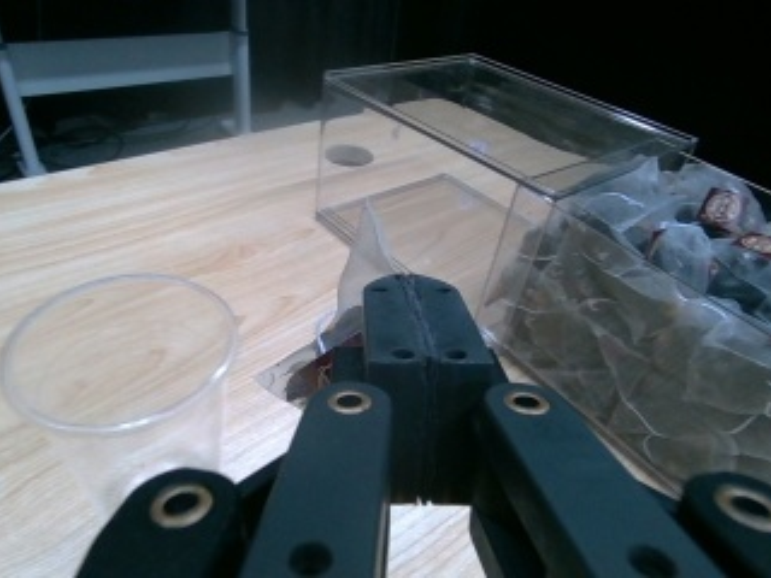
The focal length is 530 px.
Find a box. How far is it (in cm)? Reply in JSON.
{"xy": [675, 297], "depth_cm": 21.8}
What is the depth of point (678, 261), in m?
0.253
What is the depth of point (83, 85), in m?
1.541
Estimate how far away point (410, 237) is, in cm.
33.1
